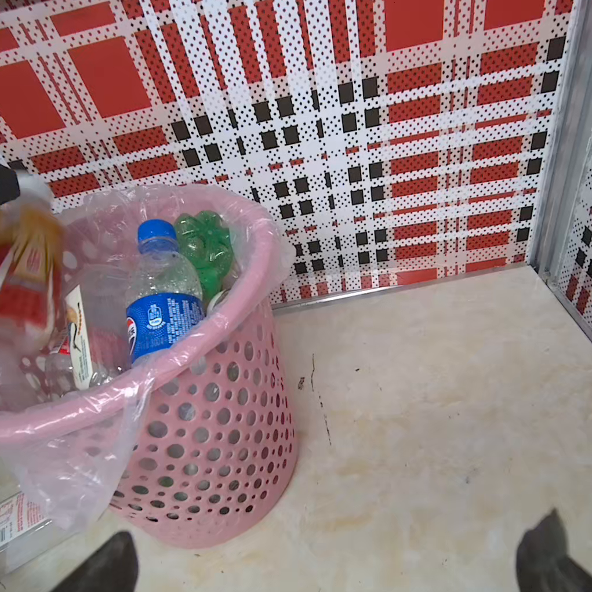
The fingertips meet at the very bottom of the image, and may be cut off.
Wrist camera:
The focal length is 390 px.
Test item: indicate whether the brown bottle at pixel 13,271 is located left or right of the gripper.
Left
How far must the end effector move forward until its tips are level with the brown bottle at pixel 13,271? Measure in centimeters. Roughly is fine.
Approx. 20 centimeters
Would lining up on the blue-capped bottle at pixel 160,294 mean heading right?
No
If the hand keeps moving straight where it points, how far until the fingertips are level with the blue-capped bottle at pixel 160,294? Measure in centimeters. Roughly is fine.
Approx. 21 centimeters
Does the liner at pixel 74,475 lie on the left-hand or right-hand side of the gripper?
Left
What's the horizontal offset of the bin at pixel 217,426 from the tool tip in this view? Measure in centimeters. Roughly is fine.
Left 8 centimeters
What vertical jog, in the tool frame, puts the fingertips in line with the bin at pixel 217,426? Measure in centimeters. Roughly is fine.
Down 10 centimeters
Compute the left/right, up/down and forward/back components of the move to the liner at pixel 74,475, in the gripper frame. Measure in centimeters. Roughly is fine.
Left 14 centimeters, then down 7 centimeters, then forward 10 centimeters
